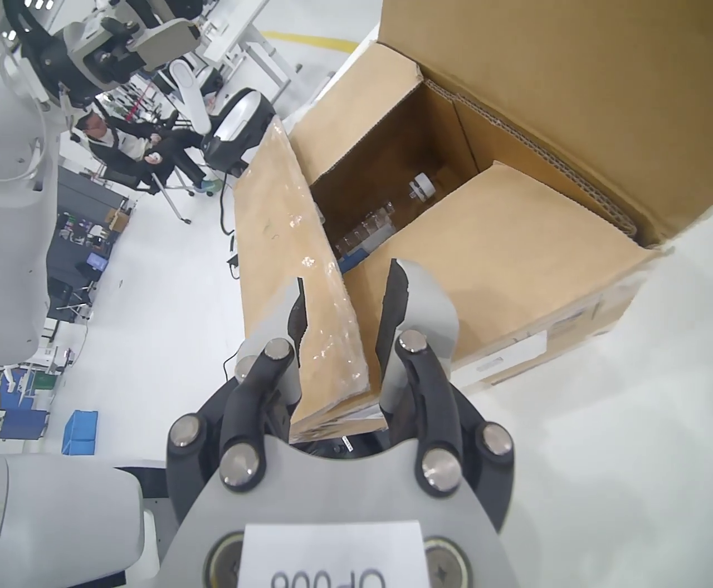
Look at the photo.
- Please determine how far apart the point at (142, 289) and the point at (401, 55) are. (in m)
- It comes to 3.30 meters.
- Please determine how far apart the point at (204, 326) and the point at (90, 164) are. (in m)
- It comes to 3.77 meters.
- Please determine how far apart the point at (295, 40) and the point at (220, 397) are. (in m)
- It comes to 3.62 meters.
